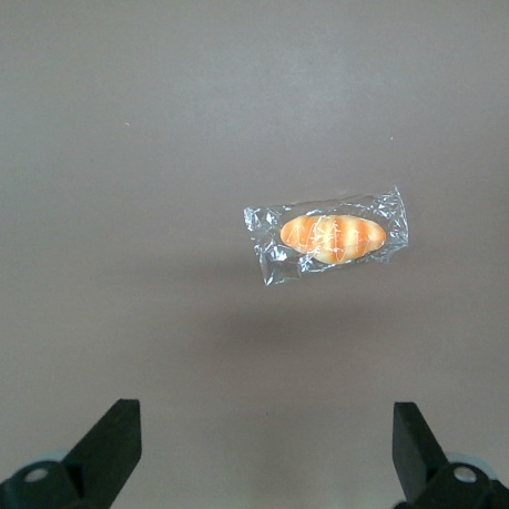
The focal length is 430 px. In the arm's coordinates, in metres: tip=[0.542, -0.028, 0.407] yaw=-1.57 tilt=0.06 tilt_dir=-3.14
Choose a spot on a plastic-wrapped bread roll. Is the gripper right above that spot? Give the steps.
Plastic-wrapped bread roll: pixel (335, 240)
Going straight down, the gripper lands at: (284, 219)
Gap right in the image ≈ 0.064 m
Gap up in the image ≈ -0.023 m
Image right, in the arm's axes = (cos(yaw), sin(yaw)) = (cos(-1.57), sin(-1.57)) = (0.001, -1.000)
Image up, in the arm's axes = (-sin(yaw), cos(yaw)) = (1.000, 0.001)
Move = gap right * image right + gap up * image up = 0.064 * (0.001, -1.000) + (-0.023) * (1.000, 0.001) = (-0.023, -0.064) m
New position = tip + move = (0.542, -0.028) + (-0.023, -0.064) = (0.519, -0.092) m
Length of the move = sqrt((-0.023)^2 + (-0.064)^2) = 0.068 m
Lined up (within 0.02 m)? 0.068 >= 0.02, so no
